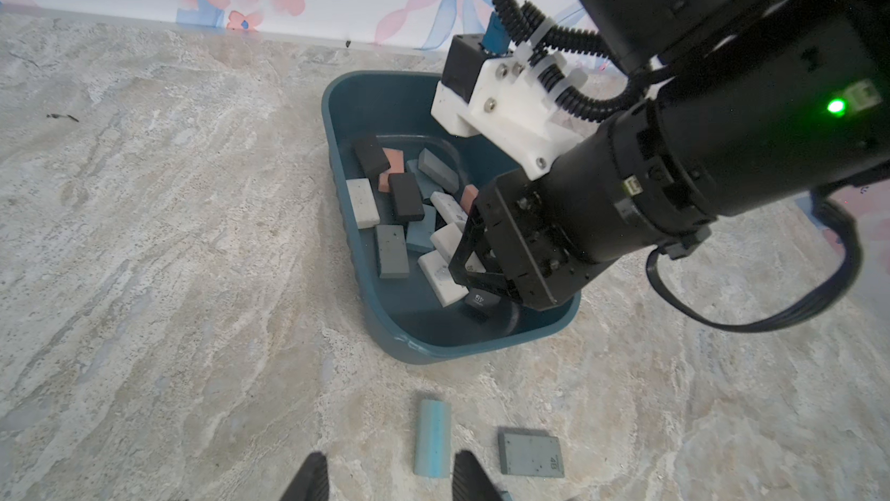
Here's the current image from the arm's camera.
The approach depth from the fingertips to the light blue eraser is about 10 cm.
